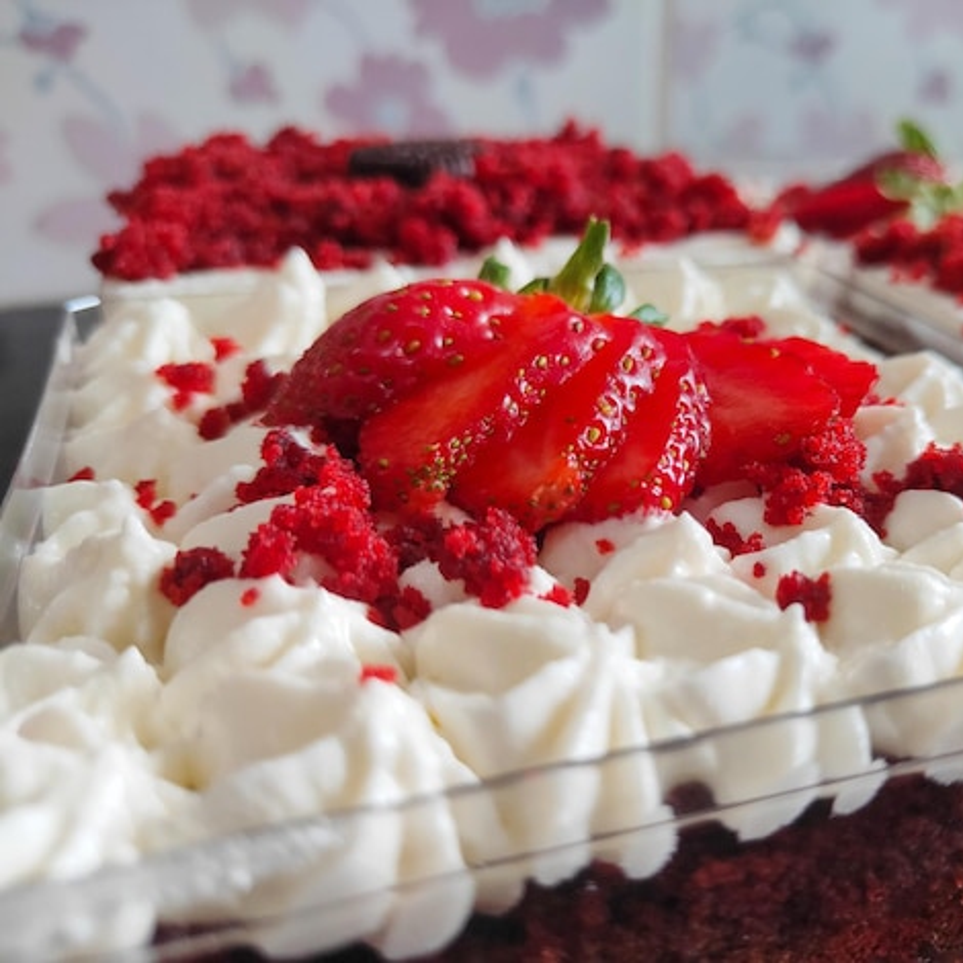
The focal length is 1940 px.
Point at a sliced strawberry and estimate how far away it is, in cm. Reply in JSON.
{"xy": [390, 349], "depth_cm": 21.6}
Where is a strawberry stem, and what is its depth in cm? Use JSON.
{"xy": [580, 277], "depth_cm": 23.3}
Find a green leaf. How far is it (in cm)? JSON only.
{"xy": [582, 265], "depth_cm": 23.2}
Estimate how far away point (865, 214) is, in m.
0.339
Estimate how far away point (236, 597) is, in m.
0.198
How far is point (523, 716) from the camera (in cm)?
18.7
